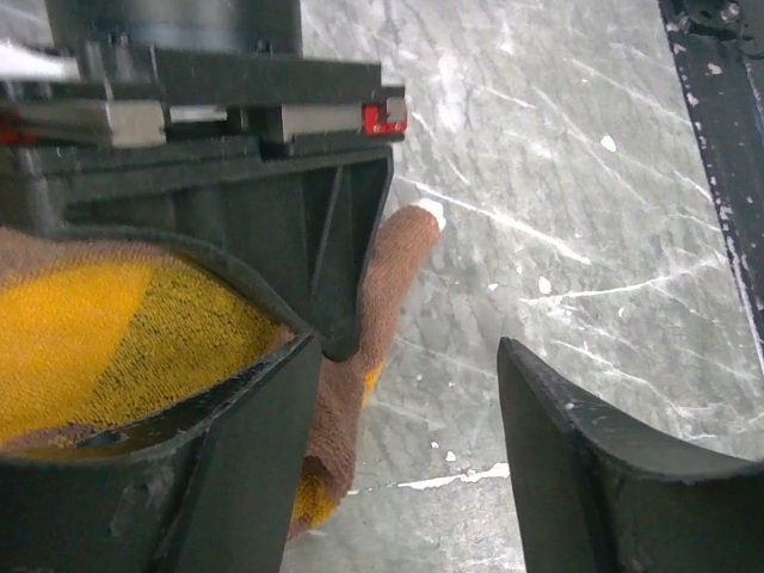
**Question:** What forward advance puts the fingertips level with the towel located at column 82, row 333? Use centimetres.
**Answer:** Estimated 1.5 cm.

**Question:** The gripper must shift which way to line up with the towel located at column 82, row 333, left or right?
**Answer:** For the towel located at column 82, row 333, it's left.

